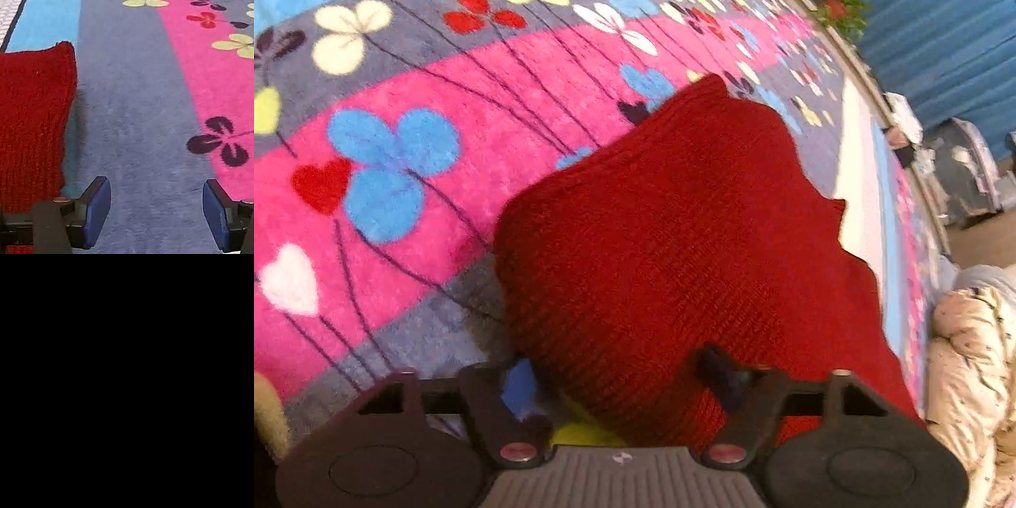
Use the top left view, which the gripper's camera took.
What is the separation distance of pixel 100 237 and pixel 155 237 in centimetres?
4.2

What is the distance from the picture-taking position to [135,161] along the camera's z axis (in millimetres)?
299

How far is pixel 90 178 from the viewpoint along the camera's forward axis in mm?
286

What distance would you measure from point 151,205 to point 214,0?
431 mm

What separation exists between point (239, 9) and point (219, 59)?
0.600 feet

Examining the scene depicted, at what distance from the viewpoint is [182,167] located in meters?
0.294

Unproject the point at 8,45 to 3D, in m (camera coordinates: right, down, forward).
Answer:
(-0.166, -0.110, 0.432)

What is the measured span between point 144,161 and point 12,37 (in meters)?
0.285

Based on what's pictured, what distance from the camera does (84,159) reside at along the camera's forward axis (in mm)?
300

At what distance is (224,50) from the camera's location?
0.425 m

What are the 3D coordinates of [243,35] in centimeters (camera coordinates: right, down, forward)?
(17.3, -13.5, 45.9)

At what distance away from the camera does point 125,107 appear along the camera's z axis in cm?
34.6

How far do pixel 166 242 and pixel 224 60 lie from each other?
0.857 ft

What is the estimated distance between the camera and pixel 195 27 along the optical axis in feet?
1.542

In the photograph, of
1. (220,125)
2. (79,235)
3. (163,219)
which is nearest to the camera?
(79,235)

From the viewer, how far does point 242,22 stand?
19.43 inches

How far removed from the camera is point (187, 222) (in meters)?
0.256

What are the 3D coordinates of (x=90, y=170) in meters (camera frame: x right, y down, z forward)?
(-0.033, 0.038, 0.292)

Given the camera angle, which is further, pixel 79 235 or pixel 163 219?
pixel 163 219

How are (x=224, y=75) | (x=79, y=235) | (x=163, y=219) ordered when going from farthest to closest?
(x=224, y=75) → (x=163, y=219) → (x=79, y=235)

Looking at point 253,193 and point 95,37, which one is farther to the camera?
point 95,37

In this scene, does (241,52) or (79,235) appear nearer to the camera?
(79,235)

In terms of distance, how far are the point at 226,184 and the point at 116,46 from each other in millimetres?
237
